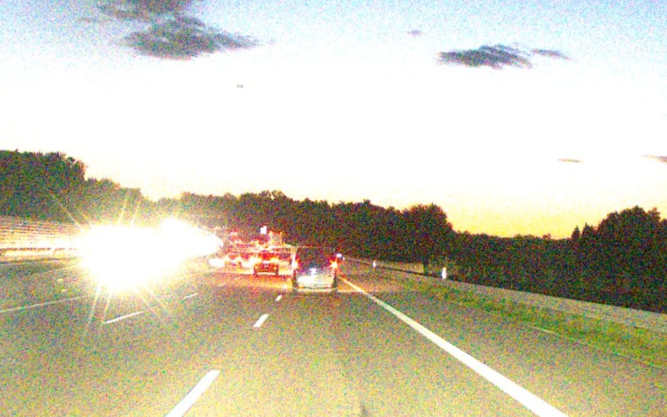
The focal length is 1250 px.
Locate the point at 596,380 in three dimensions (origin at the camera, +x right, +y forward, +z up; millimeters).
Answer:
(3545, 16725, -2217)

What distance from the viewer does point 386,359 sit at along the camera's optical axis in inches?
780

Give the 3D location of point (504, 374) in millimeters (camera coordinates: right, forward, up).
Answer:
(2387, 17299, -2210)

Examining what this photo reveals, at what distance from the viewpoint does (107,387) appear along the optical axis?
14840mm

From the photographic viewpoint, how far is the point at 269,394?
1437 centimetres

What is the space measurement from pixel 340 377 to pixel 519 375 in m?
2.59

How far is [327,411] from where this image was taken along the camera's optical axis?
1292 centimetres

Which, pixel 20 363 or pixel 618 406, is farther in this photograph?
pixel 20 363

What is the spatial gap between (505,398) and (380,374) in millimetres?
2988

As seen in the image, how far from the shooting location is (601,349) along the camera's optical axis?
23229 mm

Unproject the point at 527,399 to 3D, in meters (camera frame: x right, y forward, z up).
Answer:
(2.22, 14.28, -2.09)

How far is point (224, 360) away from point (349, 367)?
1996mm

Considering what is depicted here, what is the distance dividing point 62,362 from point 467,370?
5.92 metres

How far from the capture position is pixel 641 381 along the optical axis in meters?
16.7

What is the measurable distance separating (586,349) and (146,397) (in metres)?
11.6

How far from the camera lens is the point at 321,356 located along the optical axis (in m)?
20.2

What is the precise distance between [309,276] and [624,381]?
34772mm

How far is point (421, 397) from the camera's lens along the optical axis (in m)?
14.3

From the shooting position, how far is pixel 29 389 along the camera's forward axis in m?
14.4
